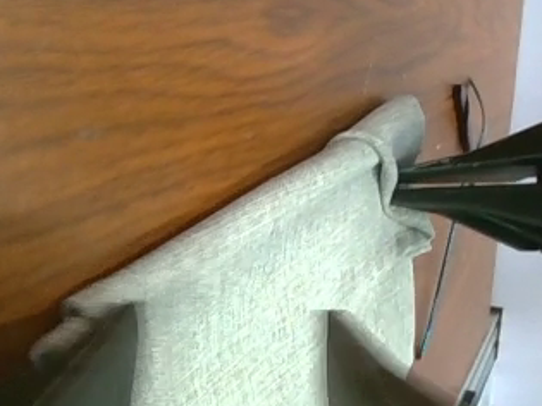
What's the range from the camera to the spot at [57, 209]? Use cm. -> 14.1 centimetres
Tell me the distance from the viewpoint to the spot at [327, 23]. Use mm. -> 256 millimetres
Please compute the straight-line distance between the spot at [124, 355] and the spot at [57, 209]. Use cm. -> 3.4 centimetres
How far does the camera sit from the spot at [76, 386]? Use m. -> 0.097 metres
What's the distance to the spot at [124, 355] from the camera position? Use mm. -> 132 millimetres
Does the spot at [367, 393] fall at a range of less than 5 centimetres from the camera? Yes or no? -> no
